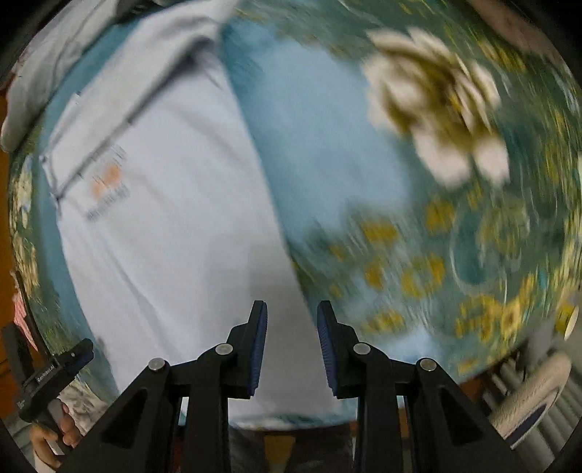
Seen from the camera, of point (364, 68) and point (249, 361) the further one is point (364, 68).
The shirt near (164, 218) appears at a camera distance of sixteen centimetres.
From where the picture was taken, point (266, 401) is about seventeen centimetres away.
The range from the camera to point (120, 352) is twenty-one centimetres.
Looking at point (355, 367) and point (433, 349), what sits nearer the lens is point (355, 367).
